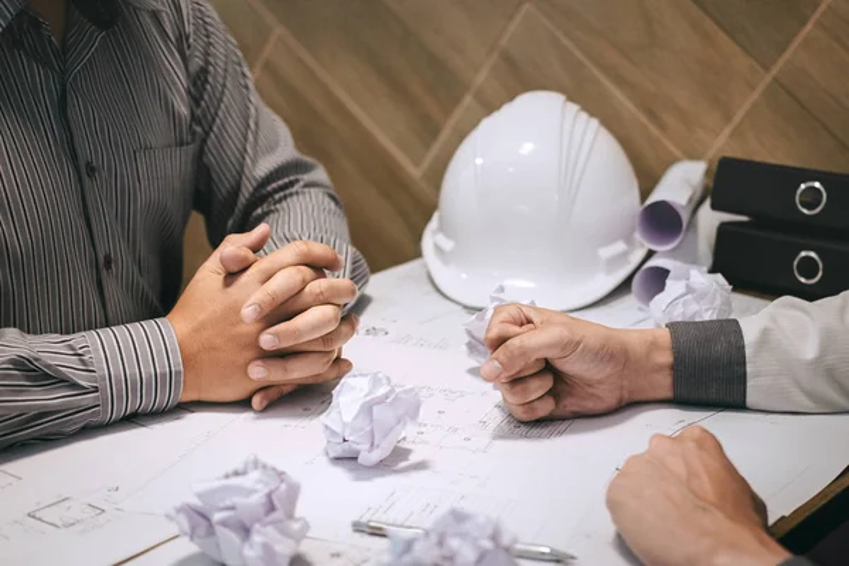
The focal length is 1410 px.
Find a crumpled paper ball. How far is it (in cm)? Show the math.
Location: (368, 418)
Edges: (327, 452), (412, 388)
Apparent size = √((412 - 327)² + (452 - 388)²) = 106 px
Real size ≈ 9.1 cm
Distance = focal length · real size / apparent size = 1410 · 9.1 / 106 = 121.0 cm
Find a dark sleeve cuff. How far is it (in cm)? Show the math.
Location: (709, 362)
Edges: (698, 323), (720, 405)
Apparent size = √((720 - 698)² + (405 - 323)²) = 85 px
Real size ≈ 7.8 cm
Distance = focal length · real size / apparent size = 1410 · 7.8 / 85 = 129.4 cm
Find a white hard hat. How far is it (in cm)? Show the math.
Location: (535, 208)
Edges: (442, 290), (614, 140)
Apparent size = √((614 - 442)² + (290 - 140)²) = 228 px
Real size ≈ 25.3 cm
Distance = focal length · real size / apparent size = 1410 · 25.3 / 228 = 156.5 cm
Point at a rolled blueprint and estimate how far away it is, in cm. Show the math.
Location: (681, 253)
Edges: (634, 296), (725, 212)
Apparent size = √((725 - 634)² + (296 - 212)²) = 124 px
Real size ≈ 13.7 cm
Distance = focal length · real size / apparent size = 1410 · 13.7 / 124 = 155.8 cm
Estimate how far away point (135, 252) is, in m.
1.472
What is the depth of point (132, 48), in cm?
144.9
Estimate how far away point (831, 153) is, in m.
1.596
